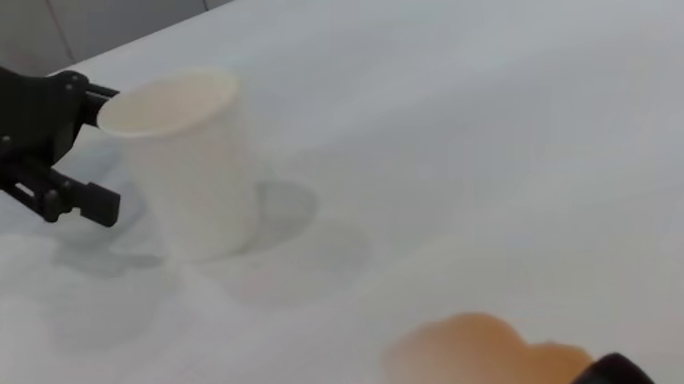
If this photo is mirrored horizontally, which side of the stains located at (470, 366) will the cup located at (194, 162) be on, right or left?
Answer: right
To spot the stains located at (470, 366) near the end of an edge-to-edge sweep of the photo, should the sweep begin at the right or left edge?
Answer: left
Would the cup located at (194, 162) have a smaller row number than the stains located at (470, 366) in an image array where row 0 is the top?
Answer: yes
